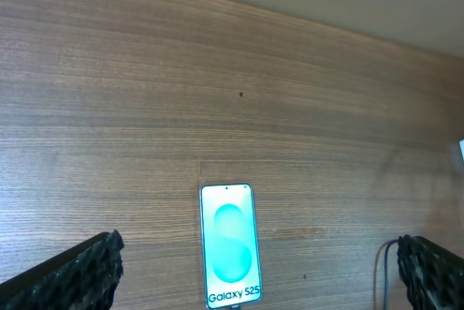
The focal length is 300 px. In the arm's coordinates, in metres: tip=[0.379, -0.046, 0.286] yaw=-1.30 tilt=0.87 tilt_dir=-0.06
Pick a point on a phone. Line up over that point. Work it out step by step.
Phone: pixel (230, 241)
Spot straight below the gripper: (173, 252)
Error right in the picture ~ 0.067 m
Error up in the picture ~ 0.015 m
Picture right, in the arm's axes = (cos(yaw), sin(yaw)) = (cos(-1.30), sin(-1.30)) = (0.267, -0.964)
Picture up, in the arm's axes = (-sin(yaw), cos(yaw)) = (0.964, 0.267)
Move = error right * picture right + error up * picture up = 0.067 * (0.267, -0.964) + 0.015 * (0.964, 0.267) = (0.032, -0.061) m
Goal = tip + move = (0.379, -0.046) + (0.032, -0.061) = (0.411, -0.107) m
Length of the move = sqrt(0.032**2 + (-0.061)**2) = 0.069 m
Lined up to begin with (within 0.02 m)? 0.069 >= 0.02, so no
